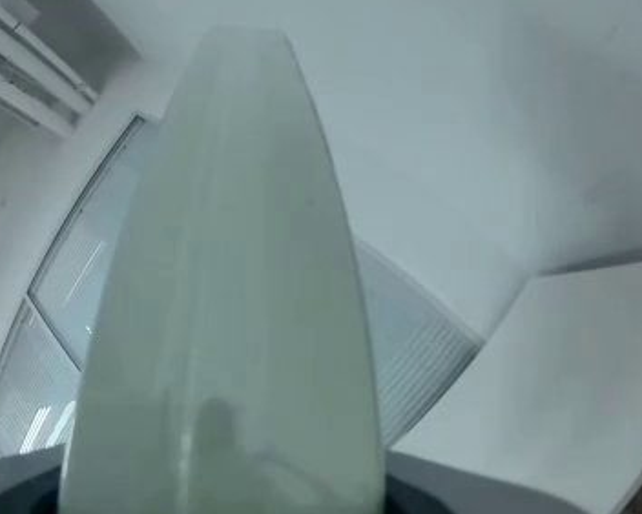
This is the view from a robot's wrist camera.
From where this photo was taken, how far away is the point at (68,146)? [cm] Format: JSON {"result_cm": 96.5}
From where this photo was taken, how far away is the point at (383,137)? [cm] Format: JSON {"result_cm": 86.4}
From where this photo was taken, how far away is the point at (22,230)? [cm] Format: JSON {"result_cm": 86.6}
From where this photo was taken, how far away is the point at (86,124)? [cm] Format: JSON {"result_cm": 99.1}
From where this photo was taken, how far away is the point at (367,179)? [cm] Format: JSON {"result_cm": 94.4}
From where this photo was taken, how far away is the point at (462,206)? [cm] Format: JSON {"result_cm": 88.4}
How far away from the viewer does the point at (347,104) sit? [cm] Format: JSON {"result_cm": 89.1}
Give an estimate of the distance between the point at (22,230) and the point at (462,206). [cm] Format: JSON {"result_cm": 191.8}
